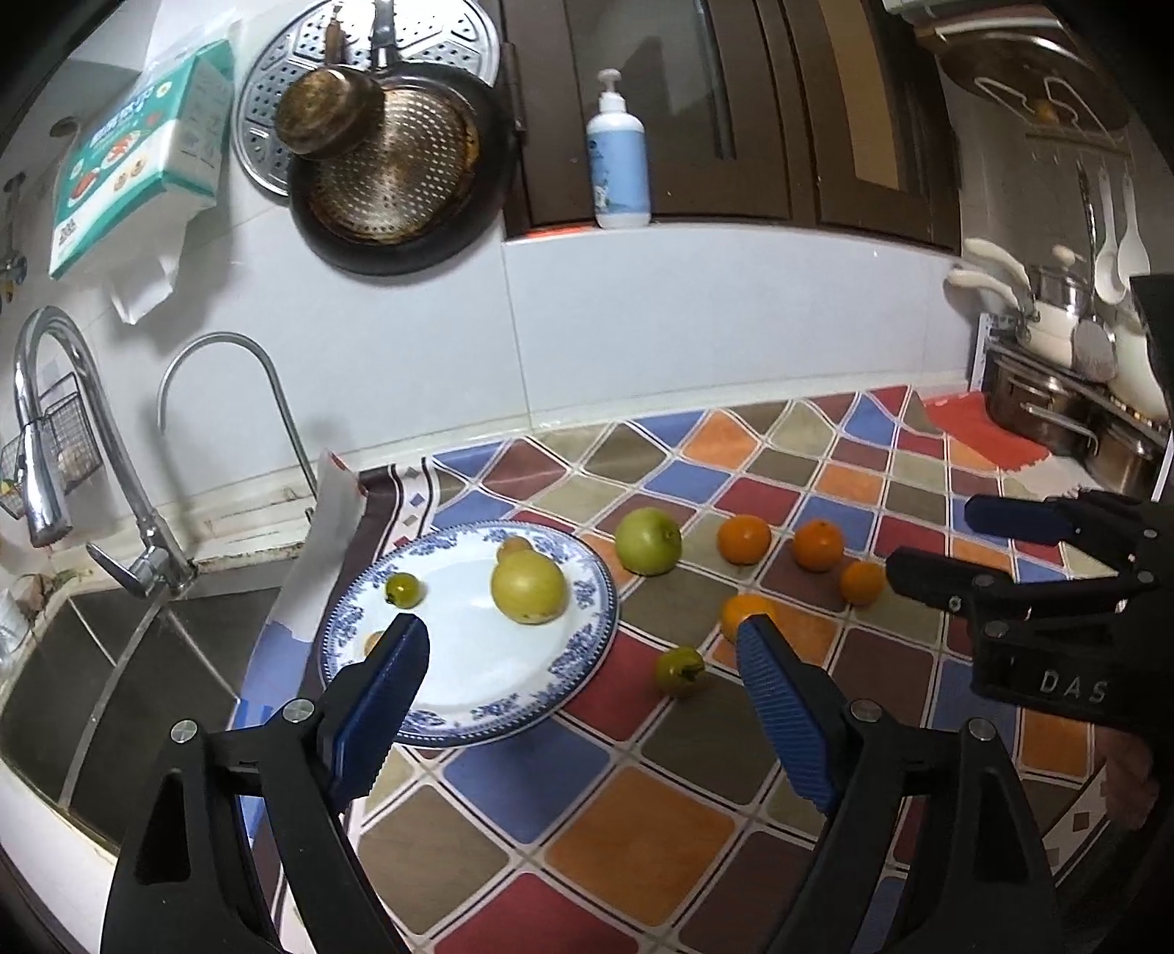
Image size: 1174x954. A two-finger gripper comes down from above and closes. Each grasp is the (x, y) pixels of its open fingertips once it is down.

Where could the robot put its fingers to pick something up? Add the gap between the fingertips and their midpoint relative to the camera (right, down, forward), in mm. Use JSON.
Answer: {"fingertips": [[700, 545], [786, 562]], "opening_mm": 69, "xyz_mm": [122, 42, 327]}

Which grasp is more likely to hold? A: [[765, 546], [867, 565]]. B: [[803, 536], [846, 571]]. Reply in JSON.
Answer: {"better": "B", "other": "blocked"}

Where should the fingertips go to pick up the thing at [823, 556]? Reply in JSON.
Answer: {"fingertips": [[779, 547], [848, 551]]}

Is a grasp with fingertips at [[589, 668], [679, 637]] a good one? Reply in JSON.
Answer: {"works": false, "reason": "misses"}

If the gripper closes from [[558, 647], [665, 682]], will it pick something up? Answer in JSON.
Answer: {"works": false, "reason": "finger_hits_object"}

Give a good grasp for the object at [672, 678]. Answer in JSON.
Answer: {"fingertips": [[636, 679], [720, 682]]}

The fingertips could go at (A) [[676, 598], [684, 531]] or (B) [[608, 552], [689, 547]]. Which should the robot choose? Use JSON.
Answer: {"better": "B", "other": "slips"}

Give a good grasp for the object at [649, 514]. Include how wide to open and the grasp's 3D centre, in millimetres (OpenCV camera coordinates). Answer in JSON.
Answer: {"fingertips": [[603, 550], [695, 555]], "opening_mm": 69, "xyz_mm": [50, 40, 332]}

